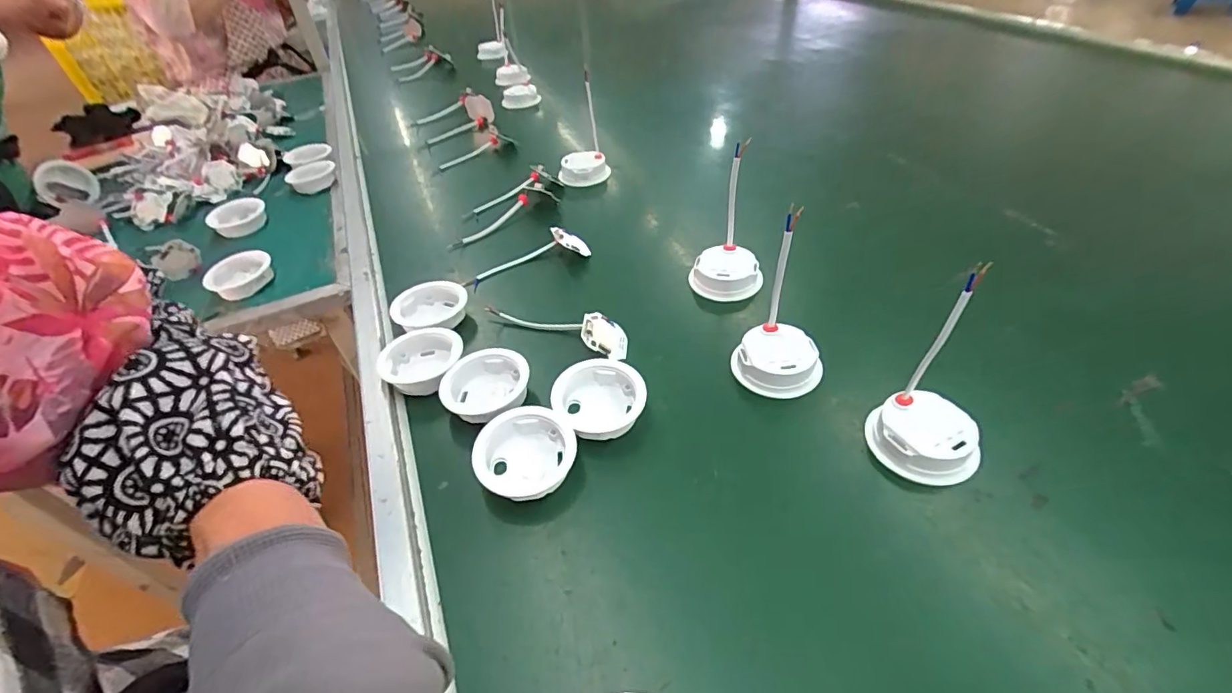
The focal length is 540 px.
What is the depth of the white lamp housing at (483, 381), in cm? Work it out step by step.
Edge pixels: (439, 385), (527, 385)
True span ≈ 7.3 cm
Span in pixels = 527 − 439 = 88 px
Distance from the camera = focal length × true span ÷ span in pixels = 540 × 7.3 ÷ 88 = 44.8 cm
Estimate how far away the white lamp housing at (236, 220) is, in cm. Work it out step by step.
Edge pixels: (205, 222), (265, 207)
True span ≈ 8.8 cm
Span in pixels = √((265 − 205)² + (222 − 207)²) = 62 px
Distance from the camera = focal length × true span ÷ span in pixels = 540 × 8.8 ÷ 62 = 76.6 cm
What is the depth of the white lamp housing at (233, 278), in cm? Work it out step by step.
Edge pixels: (204, 288), (269, 254)
True span ≈ 8.7 cm
Span in pixels = √((269 − 204)² + (288 − 254)²) = 73 px
Distance from the camera = focal length × true span ÷ span in pixels = 540 × 8.7 ÷ 73 = 64.4 cm
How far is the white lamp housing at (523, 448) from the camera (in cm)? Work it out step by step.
Edge pixels: (471, 454), (576, 454)
True span ≈ 7.7 cm
Span in pixels = 576 − 471 = 105 px
Distance from the camera = focal length × true span ÷ span in pixels = 540 × 7.7 ÷ 105 = 39.6 cm
